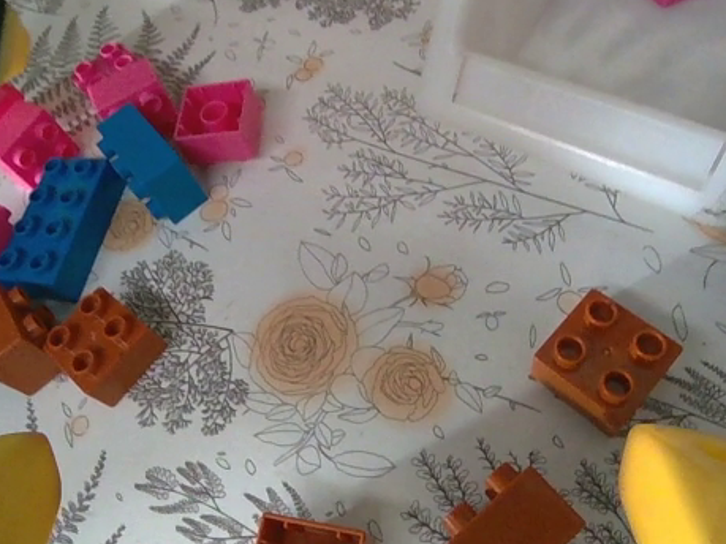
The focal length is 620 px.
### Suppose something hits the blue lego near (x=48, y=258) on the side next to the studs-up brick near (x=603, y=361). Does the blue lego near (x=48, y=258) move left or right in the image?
left

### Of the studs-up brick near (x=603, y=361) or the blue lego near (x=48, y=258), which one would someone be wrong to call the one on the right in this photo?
the blue lego

